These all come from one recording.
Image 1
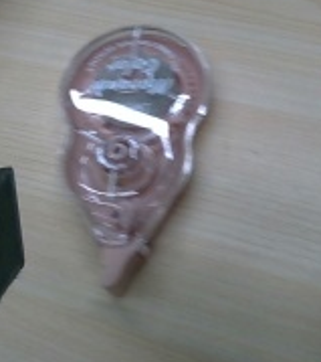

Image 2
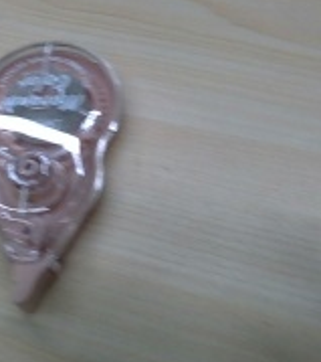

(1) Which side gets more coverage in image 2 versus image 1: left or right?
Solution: Right
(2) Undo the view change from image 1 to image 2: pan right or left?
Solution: Left
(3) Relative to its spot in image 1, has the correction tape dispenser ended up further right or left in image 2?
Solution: Left
